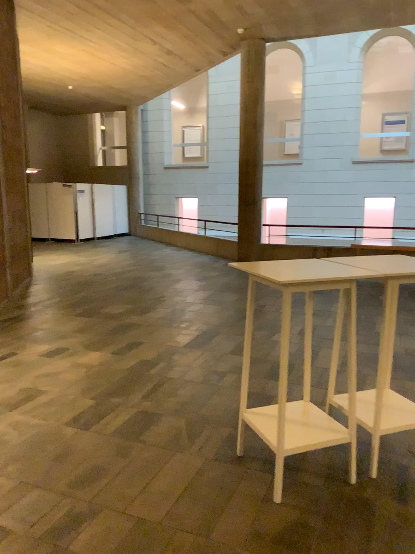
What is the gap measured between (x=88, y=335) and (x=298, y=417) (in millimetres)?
2965

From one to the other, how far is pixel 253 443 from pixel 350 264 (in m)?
1.25

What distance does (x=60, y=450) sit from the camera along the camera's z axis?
9.25 feet

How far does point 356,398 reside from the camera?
2.67 meters

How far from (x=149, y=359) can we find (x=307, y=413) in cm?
201

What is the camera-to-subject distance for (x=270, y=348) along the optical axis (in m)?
4.59

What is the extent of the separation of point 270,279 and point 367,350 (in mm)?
2436

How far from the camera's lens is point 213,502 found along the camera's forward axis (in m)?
2.35

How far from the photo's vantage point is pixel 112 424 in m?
3.14

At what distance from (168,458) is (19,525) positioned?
869 mm

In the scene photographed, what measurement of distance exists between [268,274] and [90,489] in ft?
4.86

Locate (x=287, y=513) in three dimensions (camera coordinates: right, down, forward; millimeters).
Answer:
(391, 1174, 2270)

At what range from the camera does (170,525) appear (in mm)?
2182

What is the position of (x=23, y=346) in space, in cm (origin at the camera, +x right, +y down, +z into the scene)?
(-186, 71, 461)

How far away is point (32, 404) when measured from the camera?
3.43 metres

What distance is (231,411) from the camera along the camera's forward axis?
3.37 meters

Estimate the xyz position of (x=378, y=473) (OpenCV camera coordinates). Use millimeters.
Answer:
(958, 1118, 2586)

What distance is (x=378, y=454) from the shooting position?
2781 mm
